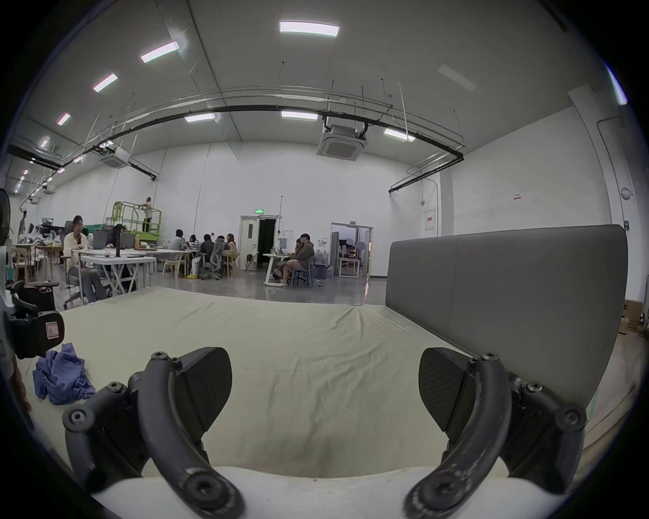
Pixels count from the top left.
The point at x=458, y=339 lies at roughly 2.2 feet from the camera.
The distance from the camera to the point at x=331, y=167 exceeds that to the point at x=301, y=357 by 21.3 feet.
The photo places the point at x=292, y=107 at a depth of 9.9 feet.
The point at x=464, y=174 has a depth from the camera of 19.1 feet.
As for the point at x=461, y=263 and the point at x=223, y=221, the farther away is the point at x=223, y=221.
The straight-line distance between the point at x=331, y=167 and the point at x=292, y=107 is 14.0 feet.
